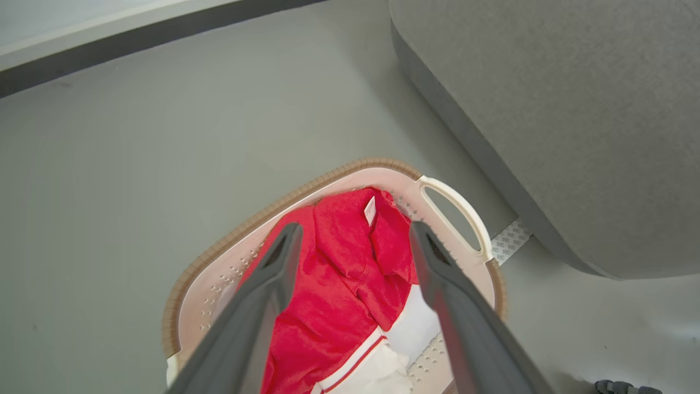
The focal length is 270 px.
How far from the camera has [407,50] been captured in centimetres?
43.9

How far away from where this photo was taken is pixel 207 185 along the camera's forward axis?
0.407 meters

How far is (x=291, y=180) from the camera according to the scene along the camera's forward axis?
0.434 meters

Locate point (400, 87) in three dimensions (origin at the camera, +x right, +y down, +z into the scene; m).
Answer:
(0.101, -0.249, 0.540)

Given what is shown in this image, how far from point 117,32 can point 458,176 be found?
632 mm

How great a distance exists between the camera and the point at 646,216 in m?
0.267

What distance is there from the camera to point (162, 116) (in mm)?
431

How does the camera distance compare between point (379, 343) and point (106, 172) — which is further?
point (106, 172)

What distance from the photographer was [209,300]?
26.2 centimetres

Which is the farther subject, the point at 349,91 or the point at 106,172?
the point at 349,91

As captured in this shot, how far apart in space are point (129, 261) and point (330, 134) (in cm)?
35.7

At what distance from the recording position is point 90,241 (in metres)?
0.352

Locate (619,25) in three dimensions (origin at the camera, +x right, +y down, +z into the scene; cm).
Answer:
(24.4, -16.8, 22.4)

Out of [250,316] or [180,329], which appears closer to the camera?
[250,316]

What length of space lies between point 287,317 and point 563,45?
39.5cm

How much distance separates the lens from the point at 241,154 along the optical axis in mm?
433

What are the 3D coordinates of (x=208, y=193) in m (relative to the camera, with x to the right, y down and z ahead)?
(-0.218, -0.023, 0.403)

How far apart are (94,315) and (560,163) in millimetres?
616

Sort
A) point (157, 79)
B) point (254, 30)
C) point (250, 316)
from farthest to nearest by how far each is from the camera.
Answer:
1. point (254, 30)
2. point (157, 79)
3. point (250, 316)

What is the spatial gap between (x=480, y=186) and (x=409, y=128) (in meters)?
0.172

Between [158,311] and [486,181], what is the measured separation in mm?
566

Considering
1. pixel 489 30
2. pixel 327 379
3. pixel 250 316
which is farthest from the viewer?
pixel 489 30

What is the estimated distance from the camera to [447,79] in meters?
0.396
